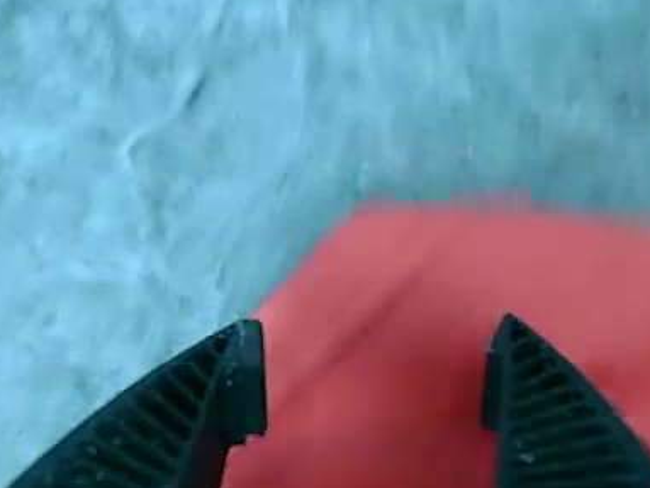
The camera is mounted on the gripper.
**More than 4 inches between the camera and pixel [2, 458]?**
Yes

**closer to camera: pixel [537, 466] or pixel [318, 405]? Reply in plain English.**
Pixel [537, 466], by the look of it.

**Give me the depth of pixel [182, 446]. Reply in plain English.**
I'd say 4.0 inches.

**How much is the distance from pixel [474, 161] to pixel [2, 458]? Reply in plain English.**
roughly 4.5 inches

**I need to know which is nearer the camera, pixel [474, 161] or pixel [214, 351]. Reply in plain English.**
Pixel [214, 351].

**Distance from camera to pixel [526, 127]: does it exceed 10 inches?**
No

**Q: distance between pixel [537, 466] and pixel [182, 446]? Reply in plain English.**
Estimated: 1.8 inches.

